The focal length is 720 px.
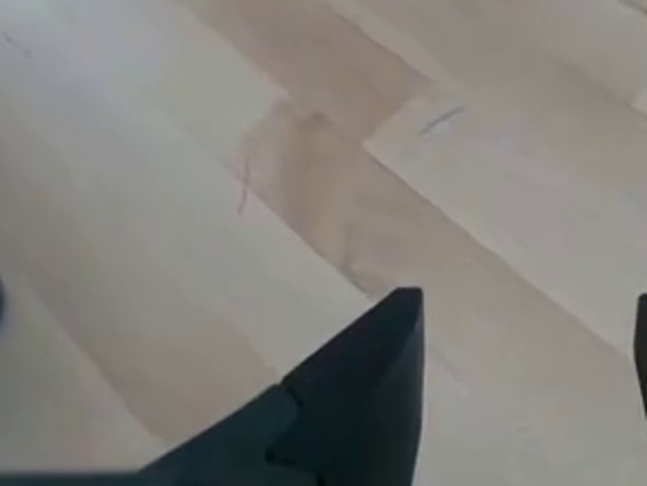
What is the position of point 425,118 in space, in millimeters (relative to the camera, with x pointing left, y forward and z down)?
(-46, 322, -57)

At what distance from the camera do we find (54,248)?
1.137ft

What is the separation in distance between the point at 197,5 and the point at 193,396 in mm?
206

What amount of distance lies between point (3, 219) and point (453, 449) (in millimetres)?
231

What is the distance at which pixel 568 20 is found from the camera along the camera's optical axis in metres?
0.323

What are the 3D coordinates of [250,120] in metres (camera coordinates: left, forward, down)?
(0.032, 0.349, -0.058)

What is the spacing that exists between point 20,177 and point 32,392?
0.106 meters

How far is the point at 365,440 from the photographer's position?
7.1 centimetres

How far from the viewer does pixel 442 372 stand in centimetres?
27.3

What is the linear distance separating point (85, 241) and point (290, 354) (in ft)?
0.369

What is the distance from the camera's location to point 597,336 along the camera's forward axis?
0.261 metres

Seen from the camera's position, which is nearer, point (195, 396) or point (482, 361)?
point (482, 361)

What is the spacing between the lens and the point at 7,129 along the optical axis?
15.17 inches

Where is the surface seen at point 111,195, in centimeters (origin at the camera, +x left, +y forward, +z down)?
(9.3, 35.1, -2.2)

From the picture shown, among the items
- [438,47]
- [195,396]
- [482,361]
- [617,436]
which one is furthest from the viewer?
[438,47]

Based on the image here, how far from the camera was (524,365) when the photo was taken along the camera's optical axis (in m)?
0.265

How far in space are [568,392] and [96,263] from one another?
0.680 feet

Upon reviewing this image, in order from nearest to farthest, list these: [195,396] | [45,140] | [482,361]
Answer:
[482,361] → [195,396] → [45,140]

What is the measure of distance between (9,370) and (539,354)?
0.214m

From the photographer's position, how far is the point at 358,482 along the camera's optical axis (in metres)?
0.070

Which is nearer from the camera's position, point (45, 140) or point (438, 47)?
point (438, 47)

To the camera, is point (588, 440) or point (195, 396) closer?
point (588, 440)

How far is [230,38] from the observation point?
0.374 meters
